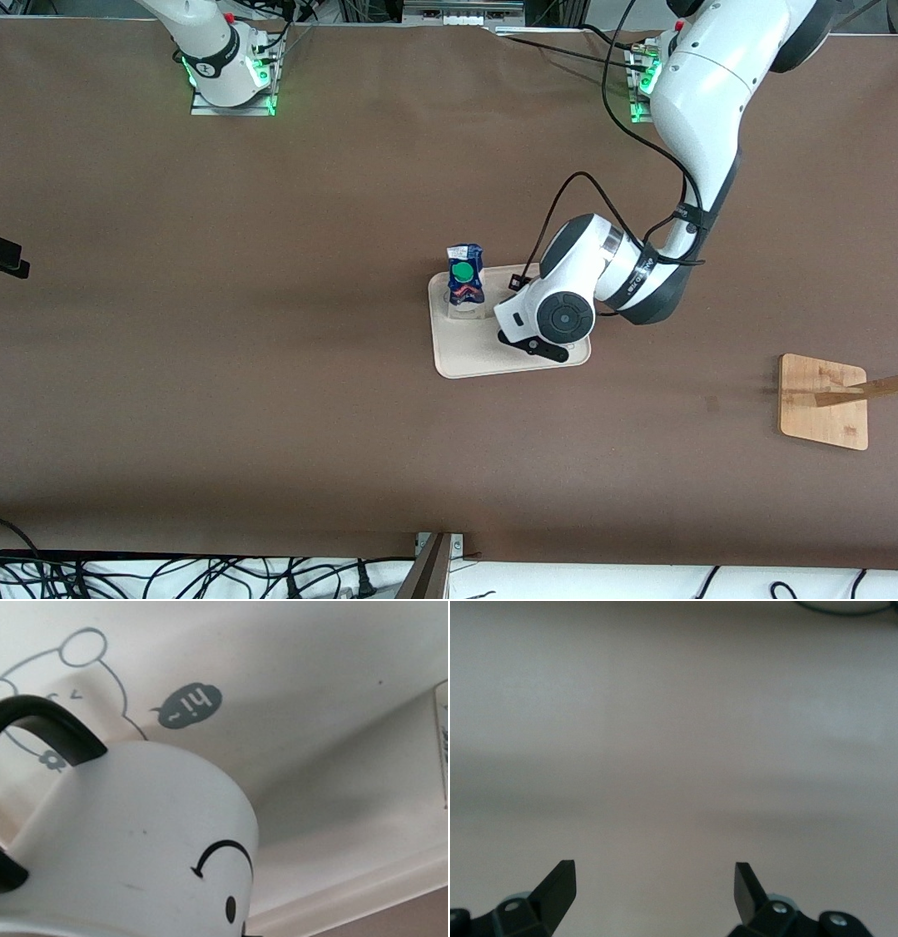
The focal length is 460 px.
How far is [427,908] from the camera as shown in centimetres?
25.1

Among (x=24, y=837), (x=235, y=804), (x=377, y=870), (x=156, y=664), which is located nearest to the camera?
(x=24, y=837)

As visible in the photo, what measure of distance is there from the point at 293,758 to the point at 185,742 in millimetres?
48

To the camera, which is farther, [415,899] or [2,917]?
[415,899]

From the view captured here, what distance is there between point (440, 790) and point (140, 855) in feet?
0.510

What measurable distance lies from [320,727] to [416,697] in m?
0.043

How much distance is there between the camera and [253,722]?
0.193 m

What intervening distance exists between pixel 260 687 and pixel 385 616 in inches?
2.16

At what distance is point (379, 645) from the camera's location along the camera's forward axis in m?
0.177

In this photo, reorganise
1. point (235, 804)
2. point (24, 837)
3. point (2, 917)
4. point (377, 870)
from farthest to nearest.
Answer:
point (377, 870) > point (235, 804) > point (24, 837) > point (2, 917)

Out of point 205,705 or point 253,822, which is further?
point 205,705

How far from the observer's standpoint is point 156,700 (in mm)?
188

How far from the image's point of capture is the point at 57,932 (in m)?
0.106

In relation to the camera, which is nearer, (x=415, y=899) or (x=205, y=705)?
(x=205, y=705)

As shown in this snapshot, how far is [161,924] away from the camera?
0.112 meters

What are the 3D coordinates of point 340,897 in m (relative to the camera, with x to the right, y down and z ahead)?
(0.064, 0.071, 0.242)

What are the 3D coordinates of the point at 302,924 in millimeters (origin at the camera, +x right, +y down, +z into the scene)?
(44, 87, 246)

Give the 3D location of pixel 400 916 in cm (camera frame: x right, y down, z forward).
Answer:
(10.3, 8.7, 25.4)

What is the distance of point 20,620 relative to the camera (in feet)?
0.568

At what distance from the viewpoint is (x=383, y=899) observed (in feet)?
0.769

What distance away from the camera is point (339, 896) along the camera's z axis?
242 mm

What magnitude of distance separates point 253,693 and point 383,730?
6.0 centimetres

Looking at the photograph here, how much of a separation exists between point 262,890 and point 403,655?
0.450ft
